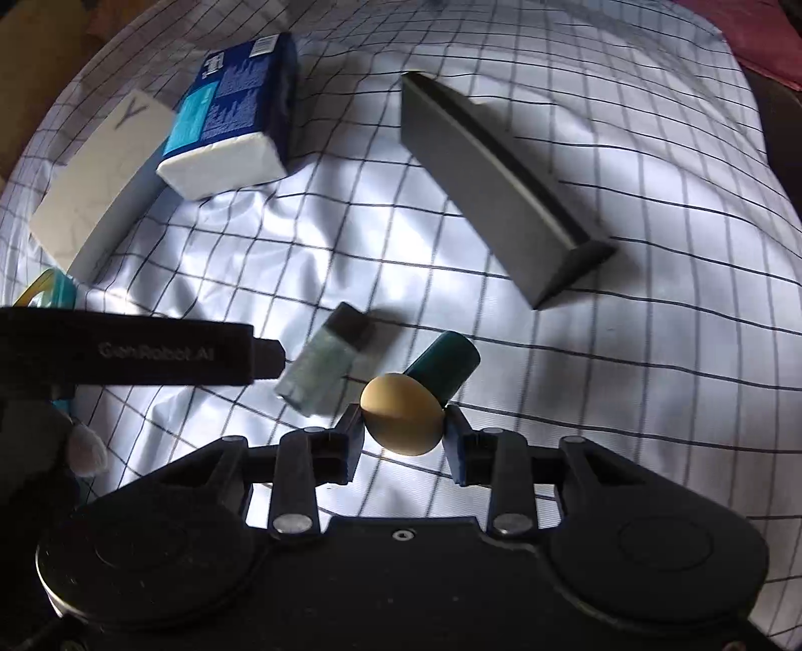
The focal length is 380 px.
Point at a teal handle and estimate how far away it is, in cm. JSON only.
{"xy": [444, 368], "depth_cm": 14.1}
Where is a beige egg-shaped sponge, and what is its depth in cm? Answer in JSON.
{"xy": [401, 413], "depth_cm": 12.4}
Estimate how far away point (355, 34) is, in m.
0.356
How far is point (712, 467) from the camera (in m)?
0.142
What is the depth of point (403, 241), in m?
0.242
